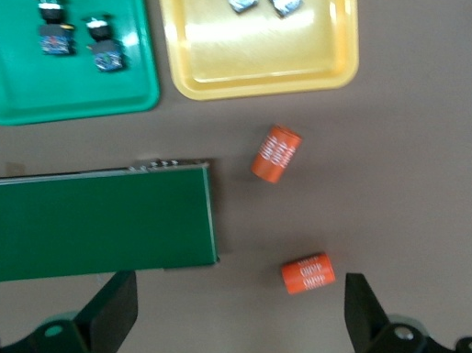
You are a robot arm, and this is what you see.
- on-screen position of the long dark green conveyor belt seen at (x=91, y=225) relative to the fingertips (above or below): Above
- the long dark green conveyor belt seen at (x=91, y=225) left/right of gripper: Left
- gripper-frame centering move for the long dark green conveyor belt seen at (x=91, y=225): Left by 9.3in; down by 3.3in
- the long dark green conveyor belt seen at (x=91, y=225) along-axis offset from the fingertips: 13.2in
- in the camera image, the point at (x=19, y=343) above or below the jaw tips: Below
